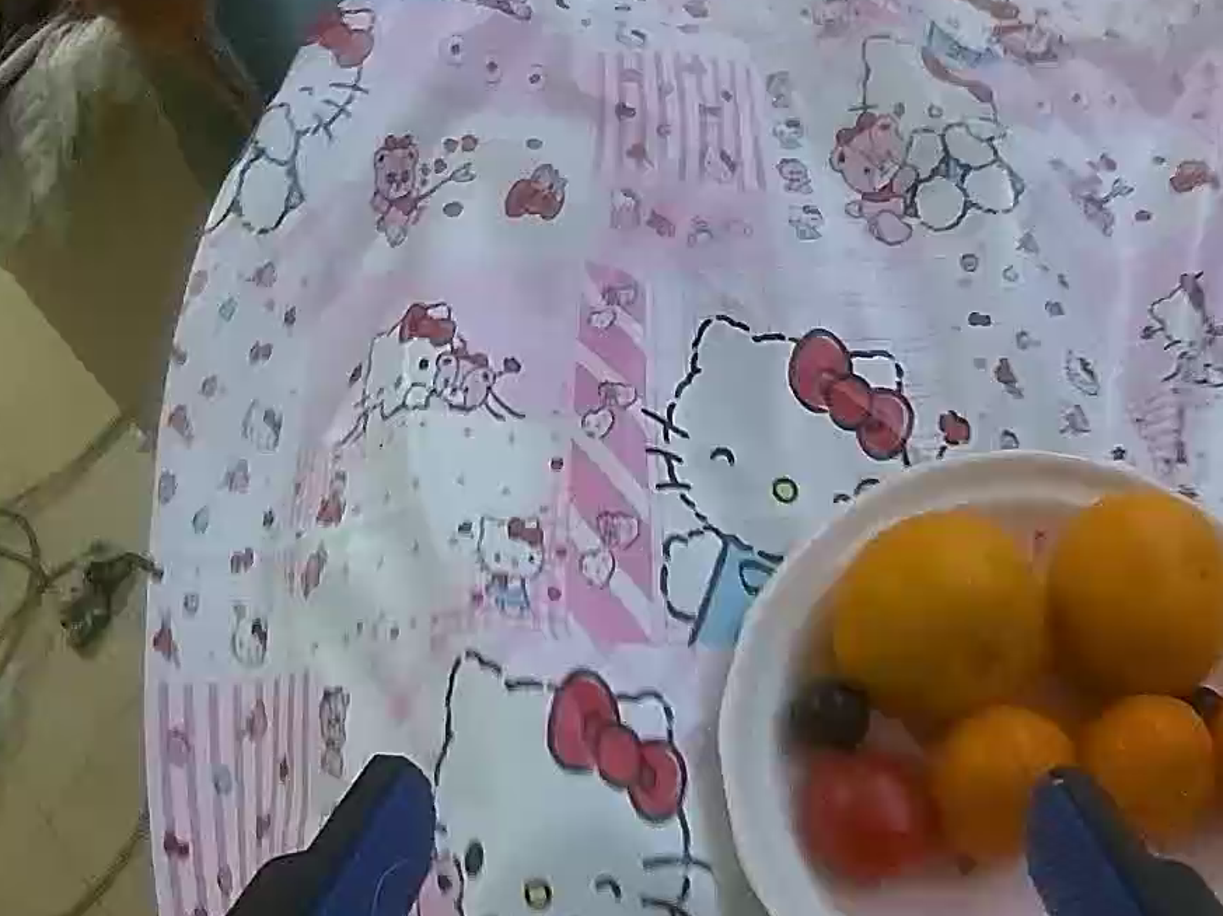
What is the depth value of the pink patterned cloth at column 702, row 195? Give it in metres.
~0.361 metres
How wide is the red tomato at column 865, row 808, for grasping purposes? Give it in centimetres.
~3.6 centimetres
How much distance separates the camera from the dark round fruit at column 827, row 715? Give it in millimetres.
~232 millimetres
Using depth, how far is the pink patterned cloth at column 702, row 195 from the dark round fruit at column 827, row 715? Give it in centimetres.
~24.1 centimetres
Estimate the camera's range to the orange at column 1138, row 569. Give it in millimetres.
~226 millimetres
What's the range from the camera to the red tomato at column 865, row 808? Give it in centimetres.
~21.8 centimetres
